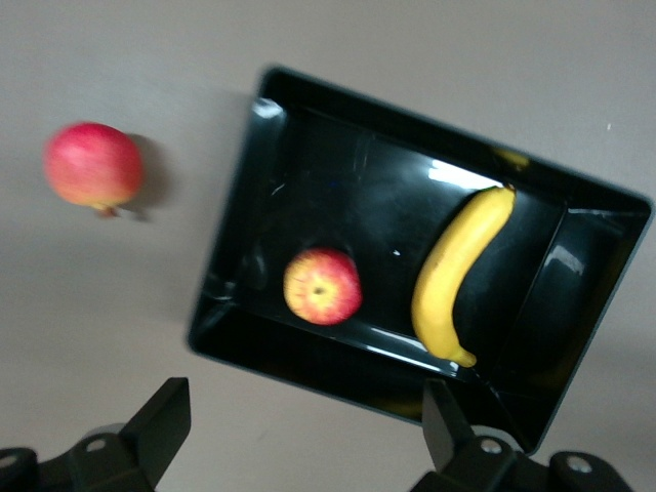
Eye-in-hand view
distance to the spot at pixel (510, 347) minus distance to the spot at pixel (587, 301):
8.1 cm
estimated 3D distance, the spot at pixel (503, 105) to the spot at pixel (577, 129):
7.7 cm
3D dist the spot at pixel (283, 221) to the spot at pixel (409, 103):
17.2 cm
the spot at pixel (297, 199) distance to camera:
40.8 cm
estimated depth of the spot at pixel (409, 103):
38.6 cm
